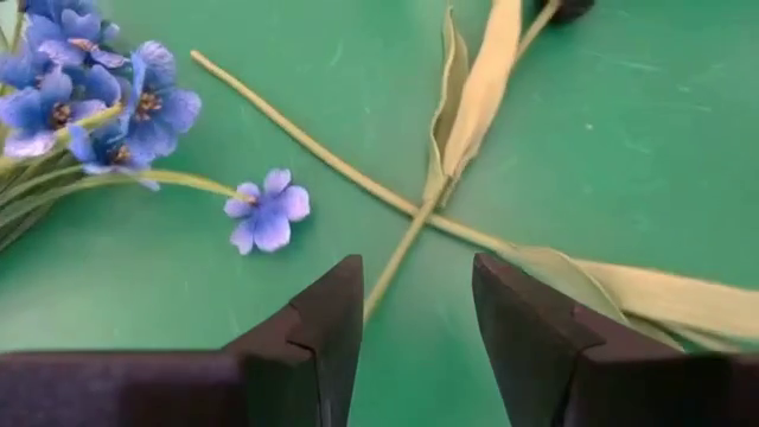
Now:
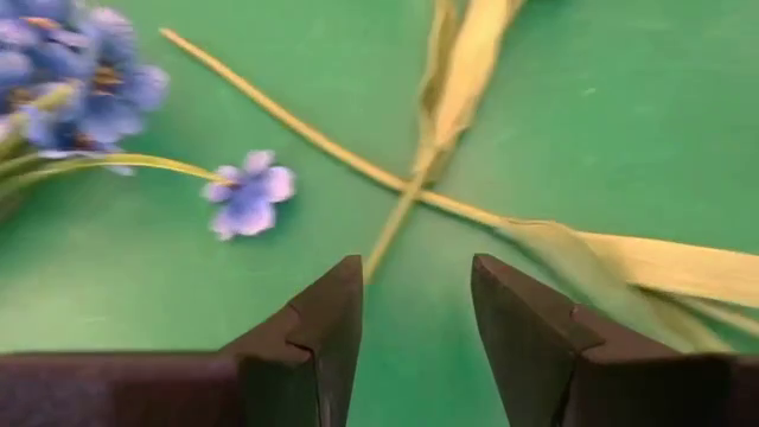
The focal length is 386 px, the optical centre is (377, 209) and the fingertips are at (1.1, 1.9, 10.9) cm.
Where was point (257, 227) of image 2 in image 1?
[274, 242]
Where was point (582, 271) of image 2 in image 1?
[580, 295]
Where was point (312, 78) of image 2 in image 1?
[331, 104]
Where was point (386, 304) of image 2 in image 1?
[392, 317]
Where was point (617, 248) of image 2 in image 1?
[613, 277]
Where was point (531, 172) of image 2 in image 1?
[534, 201]
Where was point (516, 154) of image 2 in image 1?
[520, 183]
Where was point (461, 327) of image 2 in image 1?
[464, 338]
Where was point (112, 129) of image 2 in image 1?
[149, 149]
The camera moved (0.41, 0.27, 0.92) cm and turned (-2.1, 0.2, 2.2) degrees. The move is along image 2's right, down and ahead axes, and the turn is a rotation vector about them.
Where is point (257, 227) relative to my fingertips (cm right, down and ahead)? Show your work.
Same point in image 1: (274, 242)
Lens distortion: small
Corrected for the turn = (274, 242) rotated by (2.1, -0.2, -2.2) degrees = (274, 232)
Disparity in x = 274 - 257 = 17 px
Pixels from centre = 274 - 377 = -103 px
Depth = (focal length * move right - pixels from centre * move ahead) / disparity = (386 * 0.41 - (-103) * 0.92) / 17 = (158.26 - (-94.76)) / 17 = 253.02 / 17 = 14.9 cm
Right of the camera = (x - centre x) * depth / focal length = (257 - 377) * 14.9 / 386 = -4.6 cm
Down from the camera = (y - centre y) * depth / focal length = (227 - 209) * 14.9 / 386 = 0.7 cm
Offset = (right, down, depth) - fingertips = (-4.6, 0.7, 14.9) - (1.1, 1.9, 10.9) = (-5.7, -1.2, 4.0) cm
If I closed now, would that point be between the fingertips? no
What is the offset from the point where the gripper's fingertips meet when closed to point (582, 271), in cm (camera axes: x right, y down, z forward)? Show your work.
Same point in image 1: (580, 295)
Lens distortion: small
Corrected for the turn = (580, 295) rotated by (2.1, -0.2, -2.2) degrees = (580, 272)
Disparity in x = 580 - 582 = -2 px, too small to triangulate
Depth: about 13.0 cm
Right of the camera = (x - centre x) * depth / focal length = (582 - 377) * 13.0 / 386 = 6.9 cm
Down from the camera = (y - centre y) * depth / focal length = (271 - 209) * 13.0 / 386 = 2.1 cm
Offset = (right, down, depth) - fingertips = (6.9, 2.1, 13.0) - (1.1, 1.9, 10.9) = (5.8, 0.2, 2.1) cm
If I closed now, would that point be between the fingertips? no
